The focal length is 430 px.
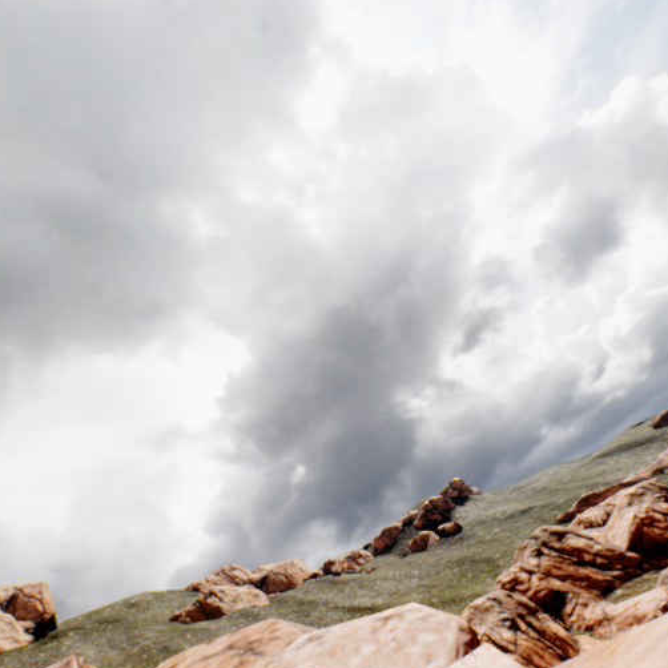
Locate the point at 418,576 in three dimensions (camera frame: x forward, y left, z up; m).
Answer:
(72.95, -15.61, -44.23)

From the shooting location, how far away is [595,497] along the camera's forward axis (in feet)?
229

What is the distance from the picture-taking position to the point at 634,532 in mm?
45313

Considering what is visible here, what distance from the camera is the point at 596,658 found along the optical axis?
3783mm

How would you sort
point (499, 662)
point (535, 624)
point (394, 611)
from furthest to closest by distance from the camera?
point (535, 624) > point (394, 611) > point (499, 662)

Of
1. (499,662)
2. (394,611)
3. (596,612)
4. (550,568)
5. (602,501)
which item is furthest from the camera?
(602,501)

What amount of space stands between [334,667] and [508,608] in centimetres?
2966

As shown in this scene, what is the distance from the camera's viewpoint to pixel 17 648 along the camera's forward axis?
241 feet

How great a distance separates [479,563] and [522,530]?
42.6ft

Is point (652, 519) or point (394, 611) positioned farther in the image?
point (652, 519)

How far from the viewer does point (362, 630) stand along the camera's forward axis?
18702mm

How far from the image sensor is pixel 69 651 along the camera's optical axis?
70.6 meters

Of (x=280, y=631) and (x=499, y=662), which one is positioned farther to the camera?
(x=280, y=631)

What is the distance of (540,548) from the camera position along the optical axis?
47.7 metres

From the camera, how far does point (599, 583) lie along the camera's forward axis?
138ft

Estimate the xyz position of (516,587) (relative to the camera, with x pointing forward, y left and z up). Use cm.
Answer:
(4520, -2109, -2923)

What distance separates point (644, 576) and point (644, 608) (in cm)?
1062

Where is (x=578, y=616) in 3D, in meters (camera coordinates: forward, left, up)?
(38.41, -24.27, -28.17)

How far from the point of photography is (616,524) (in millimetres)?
51174

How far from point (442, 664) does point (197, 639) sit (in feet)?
228

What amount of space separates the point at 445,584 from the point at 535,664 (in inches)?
1406

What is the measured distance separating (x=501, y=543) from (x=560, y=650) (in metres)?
42.2

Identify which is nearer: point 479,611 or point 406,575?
point 479,611
